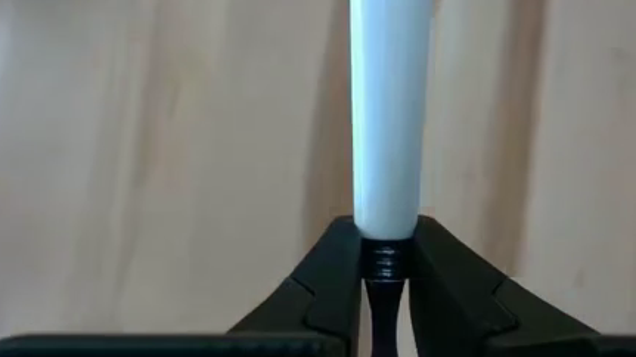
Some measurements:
Question: What is the distance between the camera and pixel [173, 283] (m)? Format: JSON
Answer: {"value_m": 0.191}

Question: the depth at pixel [343, 233] (m)? Format: JSON
Answer: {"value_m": 0.094}

Question: Between pixel [254, 52] and pixel [500, 21], what's the distance (m)? Format: JSON
Answer: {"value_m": 0.099}

Question: Pixel [633, 195] closer than 0.42 metres to the lens? Format: JSON
Answer: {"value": true}

Question: What's the length of the vector from pixel [343, 233] to pixel [254, 120] (m)? Format: JSON
Answer: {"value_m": 0.107}

Question: What's the depth of pixel [254, 120] in this frame (m)? Format: JSON
Answer: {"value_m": 0.191}

Question: distance from camera to pixel [14, 294] (m)? Format: JSON
Answer: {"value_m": 0.196}

Question: Pixel [633, 195] is how far from pixel [14, 294] (m)? Format: JSON
Answer: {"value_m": 0.245}

